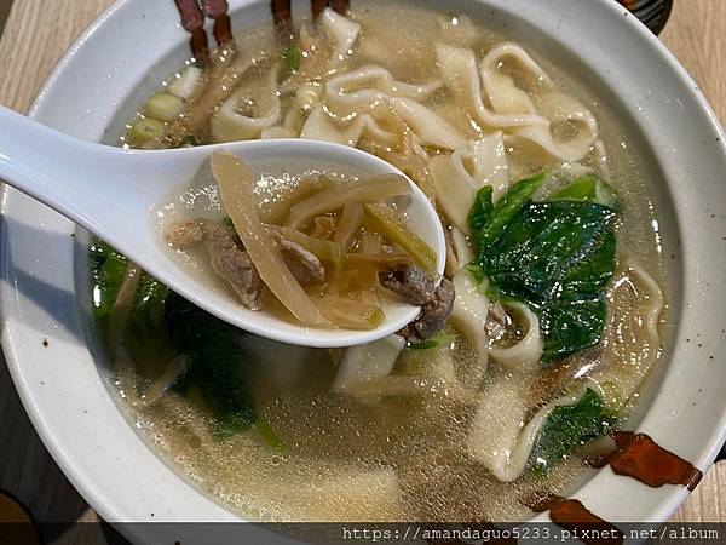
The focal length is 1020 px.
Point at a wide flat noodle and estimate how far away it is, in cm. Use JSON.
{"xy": [517, 102], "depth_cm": 32.5}
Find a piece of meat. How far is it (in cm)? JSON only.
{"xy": [222, 257], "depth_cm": 25.7}
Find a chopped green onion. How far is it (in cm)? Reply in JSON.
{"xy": [434, 342], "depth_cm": 28.7}
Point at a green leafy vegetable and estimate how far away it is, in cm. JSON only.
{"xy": [551, 259], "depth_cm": 29.3}
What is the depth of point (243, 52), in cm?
32.4
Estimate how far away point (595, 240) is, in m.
0.300
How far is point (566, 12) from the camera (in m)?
0.311
